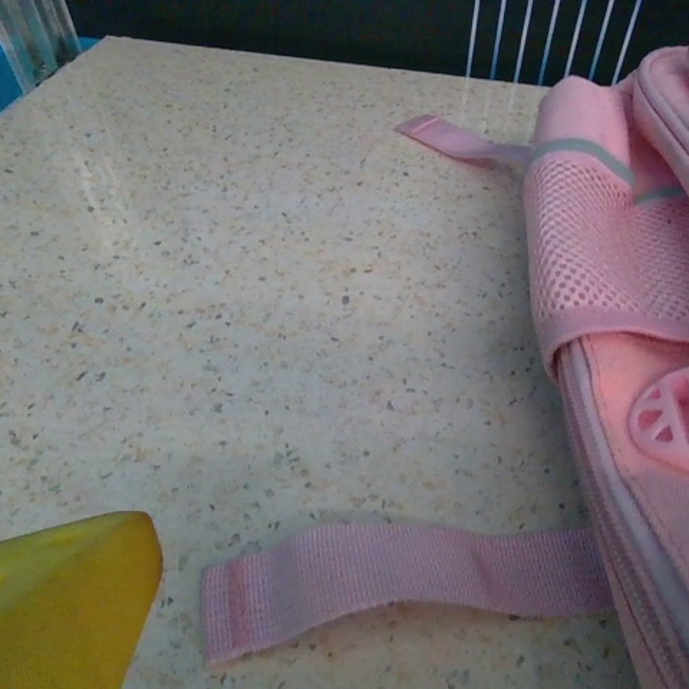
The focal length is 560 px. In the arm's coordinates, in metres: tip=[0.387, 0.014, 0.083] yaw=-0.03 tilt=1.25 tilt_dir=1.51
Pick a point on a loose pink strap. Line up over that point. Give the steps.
Loose pink strap: at (401, 574)
Spot straight below the gripper: (409, 669)
Gap right in the image ≈ -0.004 m
Gap up in the image ≈ 0.025 m
Image right, in the arm's axes = (cos(yaw), sin(yaw)) = (cos(-0.03), sin(-0.03)) = (1.000, -0.030)
Image up, in the arm's axes = (-sin(yaw), cos(yaw)) = (0.030, 1.000)
Move = gap right × image right + gap up × image up = -0.004 × (1.000, -0.030) + 0.025 × (0.030, 1.000) = (-0.003, 0.025) m
Goal = tip + move = (0.387, 0.014) + (-0.003, 0.025) = (0.384, 0.039) m
Length of the move = √((-0.003)² + 0.025²) = 0.025 m
Already lined up (within 0.02 m)? 0.025 ≥ 0.02, so no
